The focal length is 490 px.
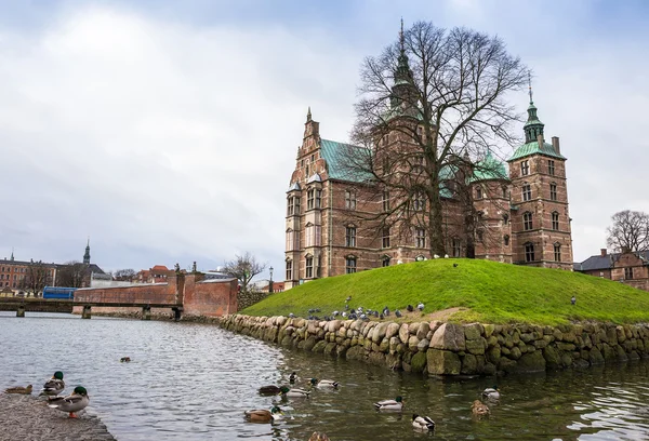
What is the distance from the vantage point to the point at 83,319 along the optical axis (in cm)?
5688

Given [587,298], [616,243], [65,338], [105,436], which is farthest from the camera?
[616,243]

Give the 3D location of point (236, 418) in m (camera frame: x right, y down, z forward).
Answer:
(-1.78, 4.00, 9.79)

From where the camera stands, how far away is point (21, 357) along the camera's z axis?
19.0 metres

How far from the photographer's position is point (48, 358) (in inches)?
746

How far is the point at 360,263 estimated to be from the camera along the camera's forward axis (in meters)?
50.7

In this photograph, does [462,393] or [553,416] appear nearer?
[553,416]

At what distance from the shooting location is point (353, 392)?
1243 cm

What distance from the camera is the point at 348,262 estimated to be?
50375mm

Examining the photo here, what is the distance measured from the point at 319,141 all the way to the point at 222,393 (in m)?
42.3

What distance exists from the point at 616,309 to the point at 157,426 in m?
22.0

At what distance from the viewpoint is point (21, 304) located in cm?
5806

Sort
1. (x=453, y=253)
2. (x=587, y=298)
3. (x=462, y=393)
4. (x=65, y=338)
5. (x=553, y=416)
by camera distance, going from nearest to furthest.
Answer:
(x=553, y=416) → (x=462, y=393) → (x=587, y=298) → (x=65, y=338) → (x=453, y=253)

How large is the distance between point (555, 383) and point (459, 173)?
21.7 m

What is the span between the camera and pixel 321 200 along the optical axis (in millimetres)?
50625

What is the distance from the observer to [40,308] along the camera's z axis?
75125 millimetres

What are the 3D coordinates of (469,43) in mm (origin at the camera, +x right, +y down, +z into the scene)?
(9441, -11476, 31484)

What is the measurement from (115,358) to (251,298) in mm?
34507

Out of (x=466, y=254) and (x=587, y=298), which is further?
(x=466, y=254)

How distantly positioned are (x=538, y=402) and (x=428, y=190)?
67.5 feet

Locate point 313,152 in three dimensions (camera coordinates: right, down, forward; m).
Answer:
(-1.25, -7.43, 53.31)

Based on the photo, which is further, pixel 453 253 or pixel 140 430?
pixel 453 253

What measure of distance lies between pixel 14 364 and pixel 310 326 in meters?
11.8
